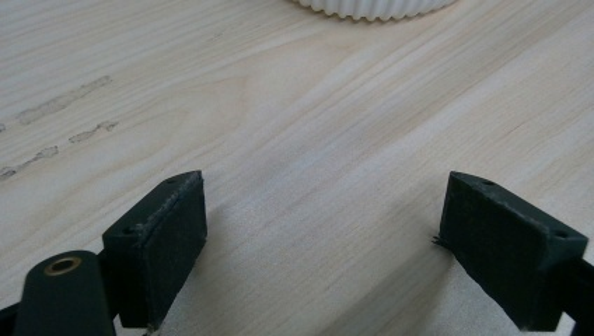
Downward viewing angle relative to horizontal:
63 deg
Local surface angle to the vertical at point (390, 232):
90 deg
